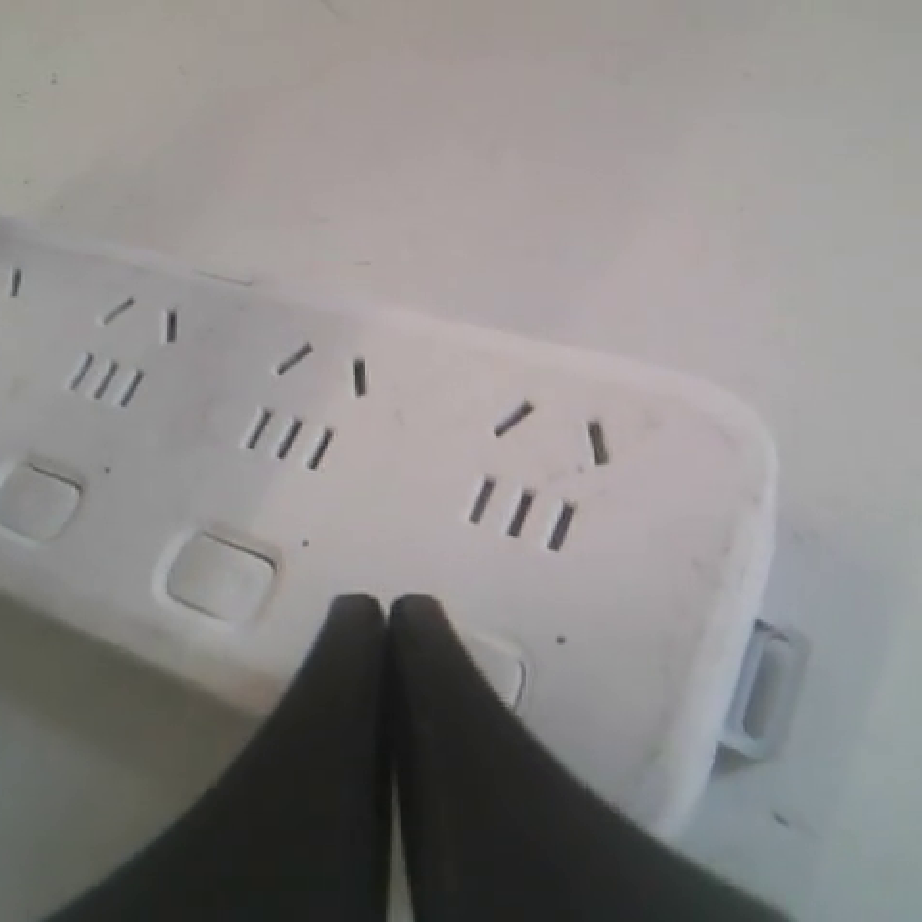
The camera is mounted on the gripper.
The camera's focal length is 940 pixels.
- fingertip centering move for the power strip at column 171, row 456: left: 30 mm, up: 15 mm
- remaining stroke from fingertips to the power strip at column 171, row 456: 37 mm
